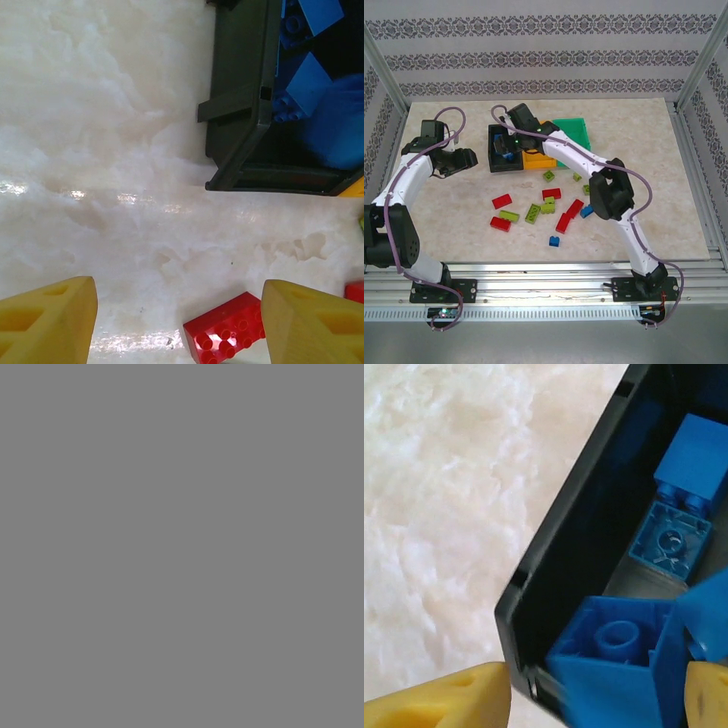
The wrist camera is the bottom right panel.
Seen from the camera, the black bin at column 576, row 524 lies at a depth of 161 millimeters.
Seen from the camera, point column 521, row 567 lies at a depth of 156 millimeters.
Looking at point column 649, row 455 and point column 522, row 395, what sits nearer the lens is point column 649, row 455.
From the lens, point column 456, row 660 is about 253 millimeters away.
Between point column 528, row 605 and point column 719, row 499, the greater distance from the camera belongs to point column 719, row 499.
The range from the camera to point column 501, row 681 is 89 millimeters.
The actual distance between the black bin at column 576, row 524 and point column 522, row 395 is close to 161 millimeters.
